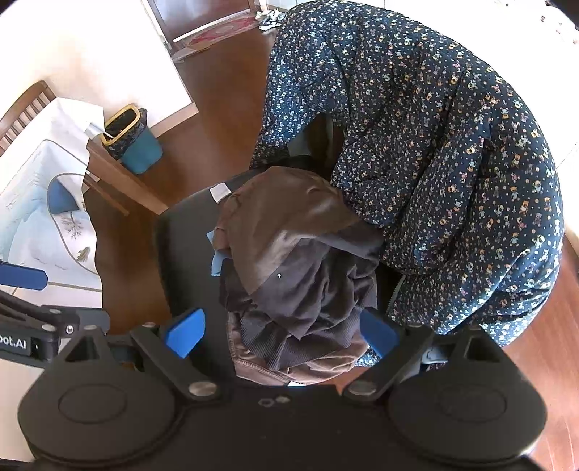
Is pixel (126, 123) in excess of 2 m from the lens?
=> no
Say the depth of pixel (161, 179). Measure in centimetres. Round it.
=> 118 cm
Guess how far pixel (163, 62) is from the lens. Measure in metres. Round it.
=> 0.98 m
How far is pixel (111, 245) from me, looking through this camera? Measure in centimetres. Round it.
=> 112 cm
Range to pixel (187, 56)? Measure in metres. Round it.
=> 1.64 m
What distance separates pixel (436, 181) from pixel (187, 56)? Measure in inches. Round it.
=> 86 in
